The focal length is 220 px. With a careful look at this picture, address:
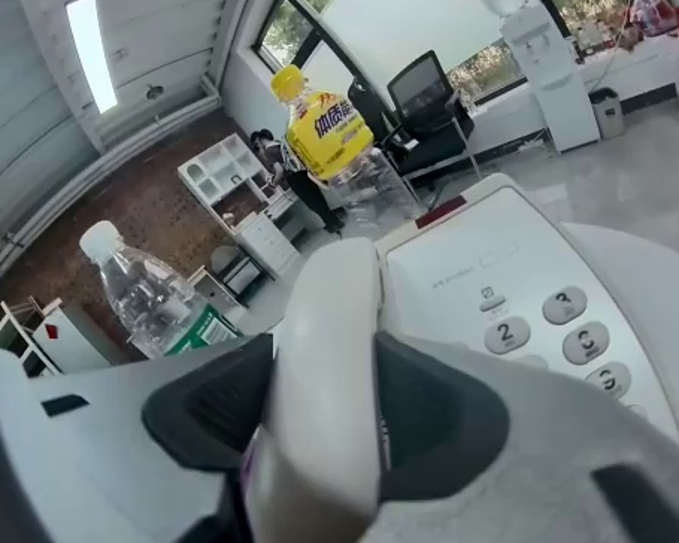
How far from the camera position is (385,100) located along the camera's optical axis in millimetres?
1903

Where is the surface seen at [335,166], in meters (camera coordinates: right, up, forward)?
(-0.003, 0.080, 0.159)

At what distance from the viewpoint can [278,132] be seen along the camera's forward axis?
263.5cm

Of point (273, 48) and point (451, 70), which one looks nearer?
point (451, 70)

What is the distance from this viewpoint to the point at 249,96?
2344 millimetres

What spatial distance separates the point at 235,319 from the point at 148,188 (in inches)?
85.96

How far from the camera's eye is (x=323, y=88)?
2.15m

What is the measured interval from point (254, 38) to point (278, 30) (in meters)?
0.37

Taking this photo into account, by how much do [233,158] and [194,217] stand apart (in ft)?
3.38

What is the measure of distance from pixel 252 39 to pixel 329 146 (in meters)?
3.43

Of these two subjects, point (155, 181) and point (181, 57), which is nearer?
point (181, 57)

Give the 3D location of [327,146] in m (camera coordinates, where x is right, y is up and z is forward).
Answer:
(-0.008, 0.092, 0.149)

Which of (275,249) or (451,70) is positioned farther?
(275,249)

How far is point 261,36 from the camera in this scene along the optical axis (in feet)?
5.82

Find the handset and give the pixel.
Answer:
[326,409]

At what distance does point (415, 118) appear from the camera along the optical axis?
1379 millimetres

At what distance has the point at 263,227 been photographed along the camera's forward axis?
2696mm

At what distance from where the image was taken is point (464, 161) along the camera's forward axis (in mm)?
1660
